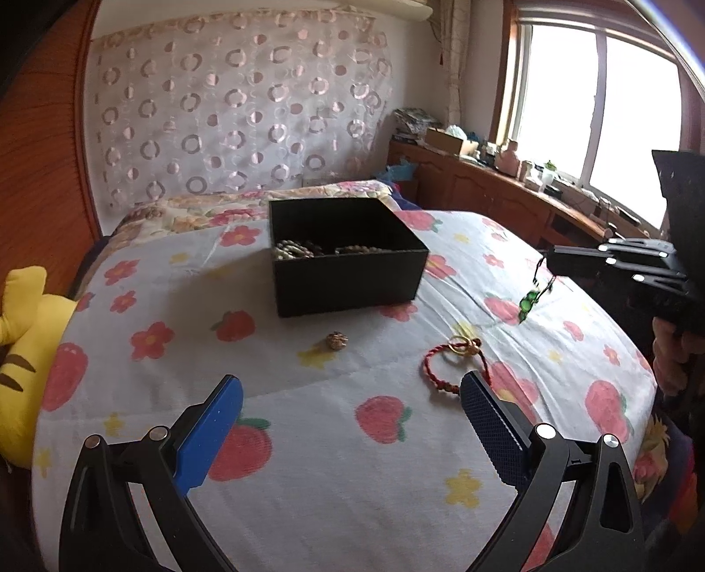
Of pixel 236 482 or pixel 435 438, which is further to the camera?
pixel 435 438

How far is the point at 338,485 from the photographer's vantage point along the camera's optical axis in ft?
0.40

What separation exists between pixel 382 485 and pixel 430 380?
0.279ft

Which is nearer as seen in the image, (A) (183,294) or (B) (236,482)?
(B) (236,482)

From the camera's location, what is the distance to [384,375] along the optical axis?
7.31 inches

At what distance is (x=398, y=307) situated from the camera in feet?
0.80

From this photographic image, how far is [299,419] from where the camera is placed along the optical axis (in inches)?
6.03

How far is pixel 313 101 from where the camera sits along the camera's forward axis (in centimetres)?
159.7

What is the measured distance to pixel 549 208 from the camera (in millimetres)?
1030

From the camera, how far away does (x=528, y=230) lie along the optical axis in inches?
46.35

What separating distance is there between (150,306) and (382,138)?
7.508ft

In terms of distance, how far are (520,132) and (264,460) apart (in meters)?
2.29

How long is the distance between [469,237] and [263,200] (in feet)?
3.46

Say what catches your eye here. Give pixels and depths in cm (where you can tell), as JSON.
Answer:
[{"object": "flower-print bedspread", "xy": [308, 484], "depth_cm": 12.2}, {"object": "green pendant necklace", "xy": [531, 298]}]

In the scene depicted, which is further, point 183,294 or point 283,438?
point 183,294

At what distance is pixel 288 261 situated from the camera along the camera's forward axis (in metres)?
0.18

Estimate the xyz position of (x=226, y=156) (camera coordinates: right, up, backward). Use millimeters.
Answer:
(-905, 1031, -1608)

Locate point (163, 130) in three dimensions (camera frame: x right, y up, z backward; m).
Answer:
(-1.300, 1.168, -1.251)
